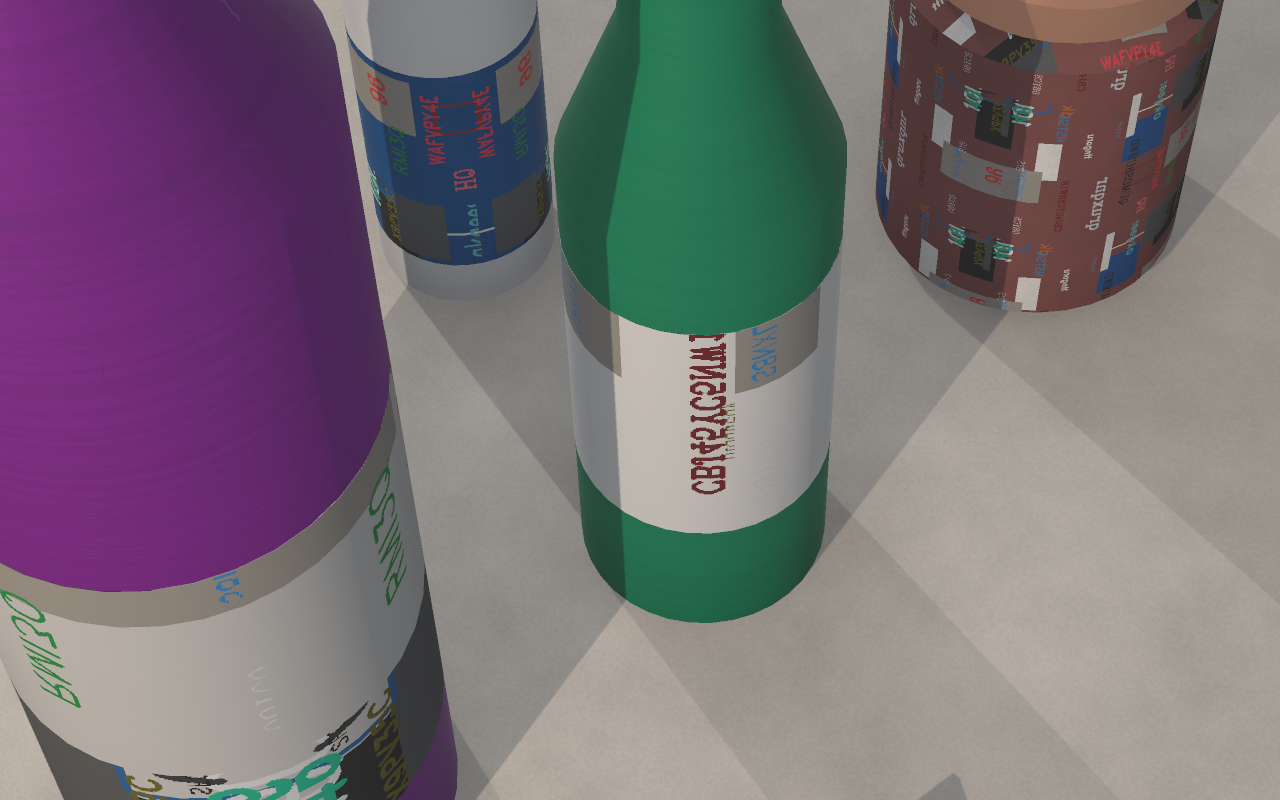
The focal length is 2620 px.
By how much does the camera's distance to the spot at (913, 222) exceed its distance to the spot at (64, 7) in mm?
About 296 millimeters further away.
Distance between the spot at (64, 7) and the spot at (913, 222) please
In mm, please.
About 333 millimeters, straight-line.
Tell me the distance between the camera and the spot at (368, 189). In mm, please.
Its depth is about 712 millimeters.
